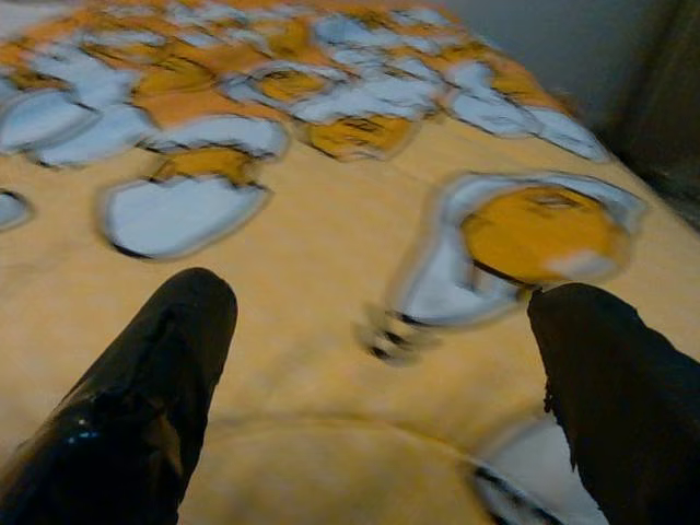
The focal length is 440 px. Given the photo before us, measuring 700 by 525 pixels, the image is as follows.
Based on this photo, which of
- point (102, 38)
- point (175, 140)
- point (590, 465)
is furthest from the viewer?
point (102, 38)

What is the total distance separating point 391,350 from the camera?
25.6 centimetres

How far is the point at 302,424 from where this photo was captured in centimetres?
22.0

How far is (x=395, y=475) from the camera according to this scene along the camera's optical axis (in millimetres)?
208

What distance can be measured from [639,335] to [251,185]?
323 millimetres

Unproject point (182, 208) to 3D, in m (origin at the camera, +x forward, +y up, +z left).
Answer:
(0.338, 0.039, 0.127)

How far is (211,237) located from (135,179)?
4.00 inches

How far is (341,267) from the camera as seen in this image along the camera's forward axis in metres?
0.296

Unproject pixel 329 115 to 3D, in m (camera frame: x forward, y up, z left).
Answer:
(0.459, 0.150, 0.019)

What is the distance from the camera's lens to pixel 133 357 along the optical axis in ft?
0.213

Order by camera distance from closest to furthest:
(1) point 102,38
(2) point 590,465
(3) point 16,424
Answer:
1. (2) point 590,465
2. (3) point 16,424
3. (1) point 102,38

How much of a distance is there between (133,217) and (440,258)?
0.743 feet

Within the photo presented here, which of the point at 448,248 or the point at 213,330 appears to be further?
the point at 448,248

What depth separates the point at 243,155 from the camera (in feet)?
1.278

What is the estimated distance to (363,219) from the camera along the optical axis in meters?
0.337

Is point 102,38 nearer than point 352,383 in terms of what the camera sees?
No

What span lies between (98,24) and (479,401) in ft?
2.690

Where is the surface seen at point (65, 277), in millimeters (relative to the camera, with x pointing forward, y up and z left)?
(290, -11, 185)

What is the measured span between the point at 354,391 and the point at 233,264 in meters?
0.123

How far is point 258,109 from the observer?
0.458m

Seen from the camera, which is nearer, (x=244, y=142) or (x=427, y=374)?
(x=427, y=374)

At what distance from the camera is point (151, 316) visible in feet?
0.245

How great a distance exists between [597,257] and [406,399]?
17.7cm
